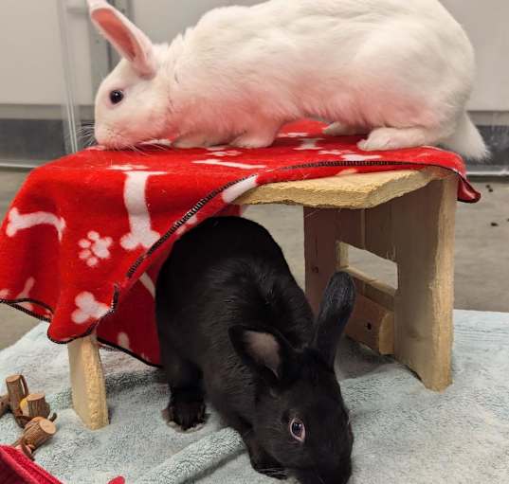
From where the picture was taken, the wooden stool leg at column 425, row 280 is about 112 centimetres away.
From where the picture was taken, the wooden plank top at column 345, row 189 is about 94 centimetres away.
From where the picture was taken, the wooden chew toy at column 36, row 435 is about 104 centimetres away.
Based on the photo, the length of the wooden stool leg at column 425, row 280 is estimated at 22 centimetres.
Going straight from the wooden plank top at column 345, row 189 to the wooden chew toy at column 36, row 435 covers 40 centimetres.
